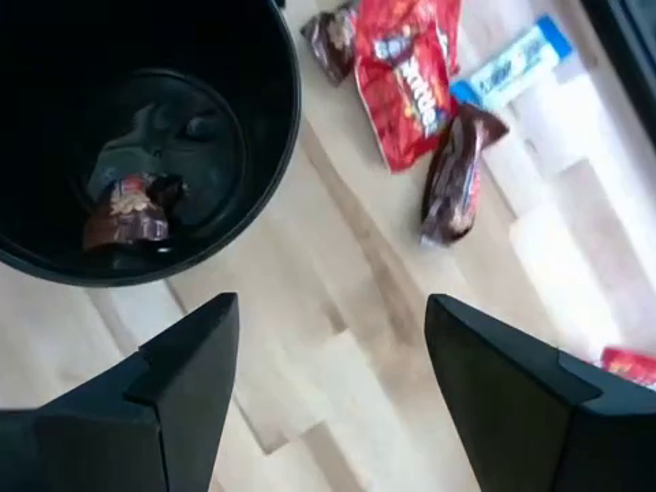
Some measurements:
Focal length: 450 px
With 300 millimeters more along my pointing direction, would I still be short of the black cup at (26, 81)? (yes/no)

no

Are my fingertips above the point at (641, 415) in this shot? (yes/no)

yes

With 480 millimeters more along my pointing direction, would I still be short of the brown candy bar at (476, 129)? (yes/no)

no

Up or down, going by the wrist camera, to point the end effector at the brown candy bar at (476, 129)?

up

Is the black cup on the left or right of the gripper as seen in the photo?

left

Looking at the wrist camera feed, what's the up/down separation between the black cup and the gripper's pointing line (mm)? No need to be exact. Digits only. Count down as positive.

-54

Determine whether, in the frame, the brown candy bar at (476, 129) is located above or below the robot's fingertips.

above

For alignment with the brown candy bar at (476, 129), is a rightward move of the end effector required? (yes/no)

yes

